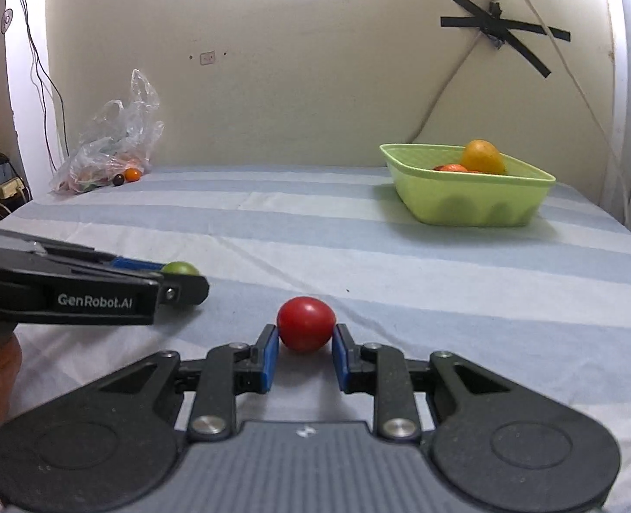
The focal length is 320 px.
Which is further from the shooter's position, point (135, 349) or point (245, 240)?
point (245, 240)

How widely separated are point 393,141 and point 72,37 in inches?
33.13

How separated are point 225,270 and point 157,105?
52.0 centimetres

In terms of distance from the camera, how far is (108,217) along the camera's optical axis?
0.37 metres

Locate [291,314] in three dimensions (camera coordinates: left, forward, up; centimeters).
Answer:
(1.1, 14.1, -2.6)

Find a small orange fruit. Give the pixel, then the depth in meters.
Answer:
(132,175), 0.538 meters

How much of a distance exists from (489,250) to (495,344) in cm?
11.0

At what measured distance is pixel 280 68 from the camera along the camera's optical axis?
479mm

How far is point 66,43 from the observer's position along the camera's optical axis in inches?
20.43

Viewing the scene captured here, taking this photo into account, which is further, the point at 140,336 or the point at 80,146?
the point at 80,146

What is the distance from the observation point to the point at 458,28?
371mm

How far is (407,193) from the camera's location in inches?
11.53

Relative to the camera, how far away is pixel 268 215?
325mm

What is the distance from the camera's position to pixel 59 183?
0.52 m

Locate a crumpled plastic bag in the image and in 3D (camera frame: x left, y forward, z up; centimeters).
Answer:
(112,142), at (40.2, 52.7, 22.8)

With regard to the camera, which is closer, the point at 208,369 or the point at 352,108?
the point at 208,369

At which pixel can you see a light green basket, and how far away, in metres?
(467, 203), 0.261 metres

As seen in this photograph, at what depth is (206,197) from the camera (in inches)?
15.61

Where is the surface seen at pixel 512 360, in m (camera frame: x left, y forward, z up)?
(-0.105, 0.143, -0.055)

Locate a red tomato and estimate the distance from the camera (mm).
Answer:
[305, 330], 138 mm

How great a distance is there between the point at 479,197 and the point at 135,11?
28.76 inches
